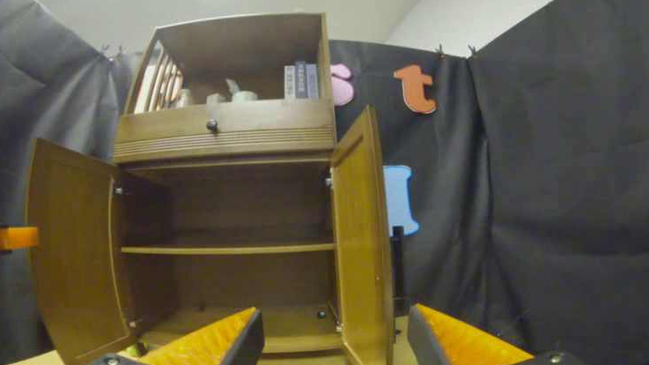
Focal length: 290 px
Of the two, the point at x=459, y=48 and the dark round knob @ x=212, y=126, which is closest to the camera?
dark round knob @ x=212, y=126
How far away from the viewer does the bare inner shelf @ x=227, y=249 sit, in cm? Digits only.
58.3
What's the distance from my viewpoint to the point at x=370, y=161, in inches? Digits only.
14.7
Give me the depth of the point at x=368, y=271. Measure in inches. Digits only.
15.2
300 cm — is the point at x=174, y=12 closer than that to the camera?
yes
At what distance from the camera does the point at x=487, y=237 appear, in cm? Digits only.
101.2
